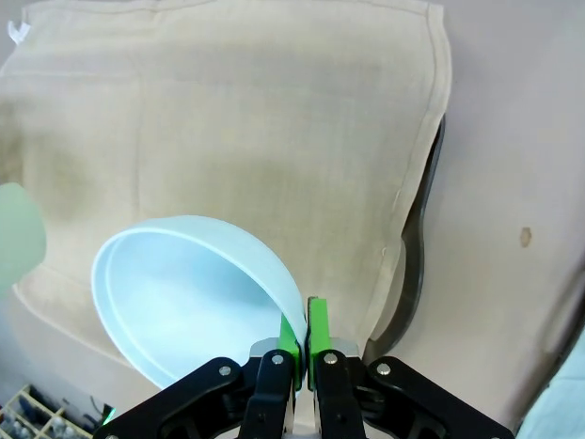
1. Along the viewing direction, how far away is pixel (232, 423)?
Looks like 98mm.
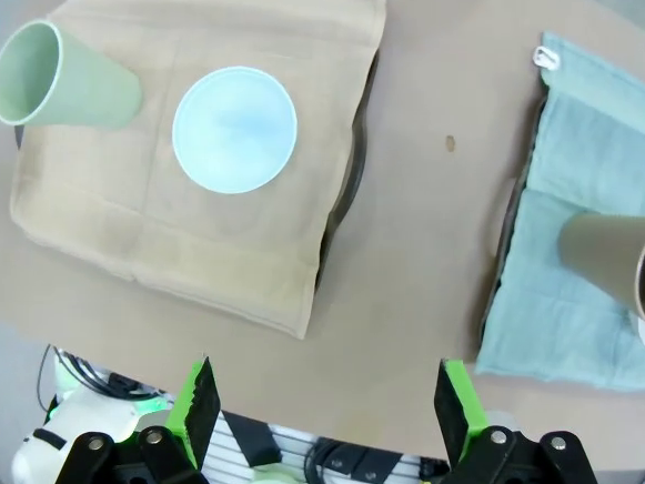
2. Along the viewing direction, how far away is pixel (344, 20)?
Looks like 367mm.
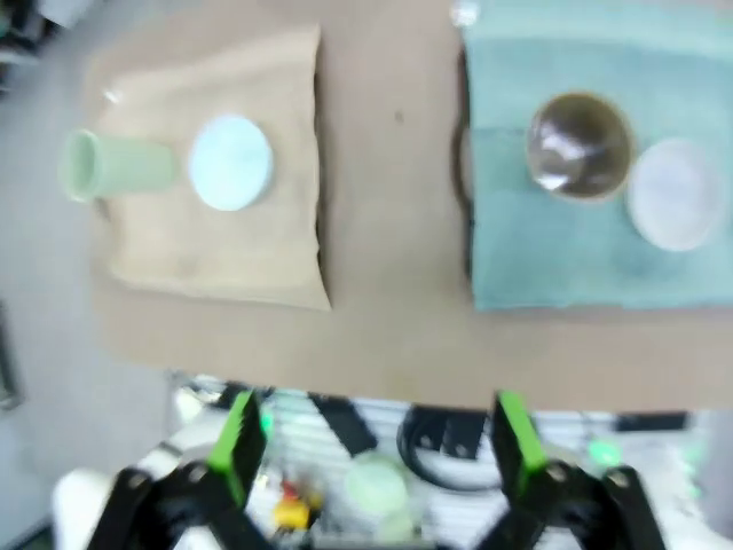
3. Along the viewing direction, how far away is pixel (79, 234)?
Looks like 1766mm.
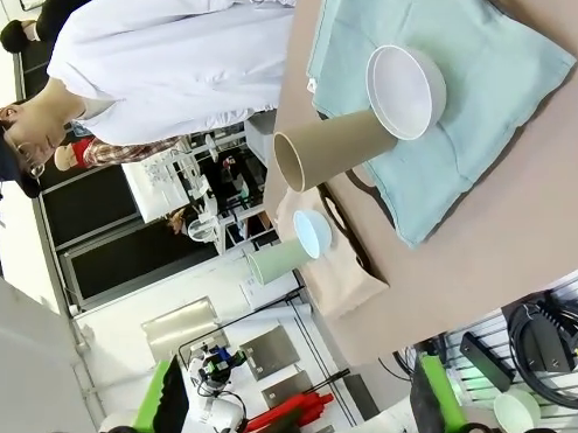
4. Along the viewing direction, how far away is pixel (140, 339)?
Looks like 4196mm.
